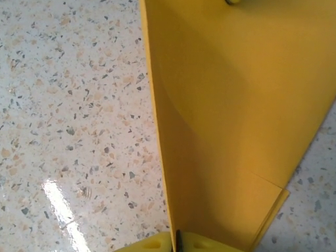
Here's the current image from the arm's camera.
Prompt: Check whether the paper at pixel (245,107) lies right of the TCP. (Y/N)
Response: Y

Prompt: Determine if the end effector, advanced 1.8 cm along its pointing direction, would still be short of the paper at pixel (245,107). (Y/N)
Response: Y

Prompt: Seen from my wrist camera, is the paper at pixel (245,107) above or below my line, and how far?
Response: 4.0 cm up

